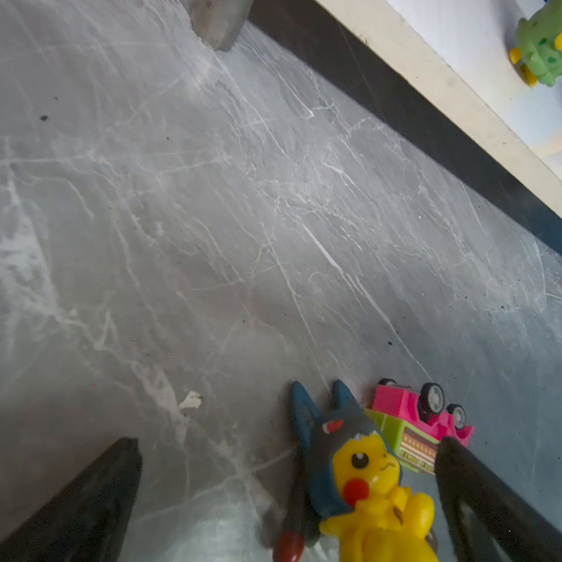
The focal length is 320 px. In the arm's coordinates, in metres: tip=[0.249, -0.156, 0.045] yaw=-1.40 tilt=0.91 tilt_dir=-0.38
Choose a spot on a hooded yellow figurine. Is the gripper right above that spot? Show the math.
Hooded yellow figurine: at (375, 497)
Spot straight below the gripper: (236, 438)
Offset right in the picture ≈ 0.033 m
Offset up in the picture ≈ -0.015 m
Picture right, in the arm's axes = (cos(yaw), sin(yaw)) = (cos(-1.40), sin(-1.40)) = (0.170, -0.985)
Picture up, in the arm's axes = (-sin(yaw), cos(yaw)) = (0.985, 0.170)
Move = offset right × picture right + offset up × picture up = 0.033 × (0.170, -0.985) + (-0.015) × (0.985, 0.170) = (-0.009, -0.035) m
New position = tip + move = (0.249, -0.156) + (-0.009, -0.035) = (0.240, -0.191) m
Distance to move = √((-0.009)² + (-0.035)²) = 0.036 m
Lined up (within 0.02 m)? 0.036 ≥ 0.02, so no
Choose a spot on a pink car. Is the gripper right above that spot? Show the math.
Pink car: at (421, 423)
Spot straight below the gripper: (236, 438)
Offset right in the picture ≈ 0.077 m
Offset up in the picture ≈ 0.001 m
Picture right, in the arm's axes = (cos(yaw), sin(yaw)) = (cos(-1.40), sin(-1.40)) = (0.170, -0.985)
Picture up, in the arm's axes = (-sin(yaw), cos(yaw)) = (0.985, 0.170)
Move = offset right × picture right + offset up × picture up = 0.077 × (0.170, -0.985) + 0.001 × (0.985, 0.170) = (0.014, -0.076) m
New position = tip + move = (0.249, -0.156) + (0.014, -0.076) = (0.263, -0.232) m
Distance to move = √(0.014² + (-0.076)²) = 0.077 m
Lined up (within 0.02 m)? 0.077 ≥ 0.02, so no
